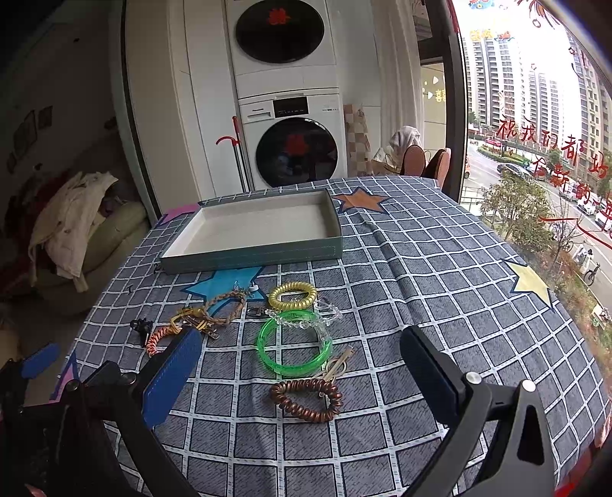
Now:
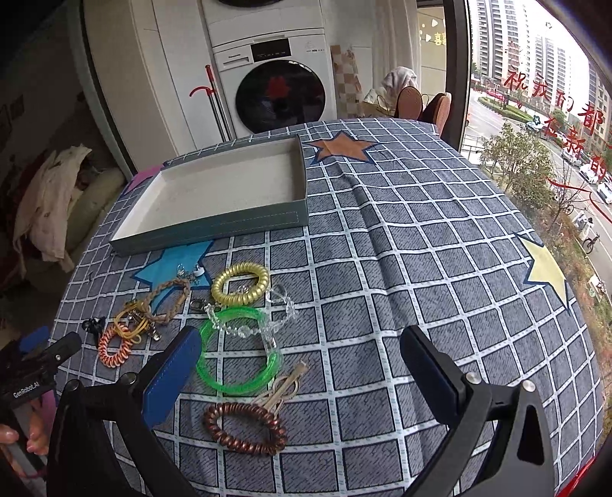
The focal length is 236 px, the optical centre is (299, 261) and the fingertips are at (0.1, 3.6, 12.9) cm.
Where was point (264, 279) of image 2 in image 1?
[313, 292]
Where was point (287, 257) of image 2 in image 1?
[327, 279]
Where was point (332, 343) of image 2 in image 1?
[369, 335]
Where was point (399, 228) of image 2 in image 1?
[411, 259]
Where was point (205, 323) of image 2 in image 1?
[264, 325]
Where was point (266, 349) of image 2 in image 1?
[321, 339]
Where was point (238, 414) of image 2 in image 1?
[299, 389]
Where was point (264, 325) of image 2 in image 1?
[319, 320]
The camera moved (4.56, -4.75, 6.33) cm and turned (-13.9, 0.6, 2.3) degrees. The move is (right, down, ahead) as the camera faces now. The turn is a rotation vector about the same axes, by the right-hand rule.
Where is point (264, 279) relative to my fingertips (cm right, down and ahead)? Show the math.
Same point in image 1: (313, 292)
Lens distortion: small
Without the rotation = (313, 292) rotated by (13.9, -0.6, -2.3) degrees = (311, 234)
Parallax in x = 311 - 264 = 47 px
Pixels from centre = 311 - 299 = 12 px
Depth = (focal length * move right - pixels from centre * move ahead) / parallax = (236 * 4.56 - 12 * 6.33) / 47 = (1076.16 - 75.96) / 47 = 1000.2 / 47 = 21.3 cm
Right of the camera = (x - centre x) * depth / focal length = (264 - 299) * 21.3 / 236 = -3.2 cm
Down from the camera = (y - centre y) * depth / focal length = (279 - 261) * 21.3 / 236 = 1.6 cm
Offset = (right, down, depth) - fingertips = (-3.2, 1.6, 21.3) - (0.1, 3.6, 12.9) = (-3.3, -2.0, 8.4) cm
Between the fingers? no
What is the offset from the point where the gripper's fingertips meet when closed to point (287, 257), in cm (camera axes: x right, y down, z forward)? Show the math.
Same point in image 1: (327, 279)
Lens distortion: small
Without the rotation = (327, 279) rotated by (13.9, -0.6, -2.3) degrees = (324, 220)
Parallax in x = 324 - 287 = 37 px
Pixels from centre = 324 - 299 = 25 px
Depth = (focal length * move right - pixels from centre * move ahead) / parallax = (236 * 4.56 - 25 * 6.33) / 37 = (1076.16 - 158.25) / 37 = 917.91 / 37 = 24.8 cm
Right of the camera = (x - centre x) * depth / focal length = (287 - 299) * 24.8 / 236 = -1.3 cm
Down from the camera = (y - centre y) * depth / focal length = (257 - 261) * 24.8 / 236 = -0.4 cm
Offset = (right, down, depth) - fingertips = (-1.3, -0.4, 24.8) - (0.1, 3.6, 12.9) = (-1.4, -4.0, 11.9) cm
Between the fingers? no
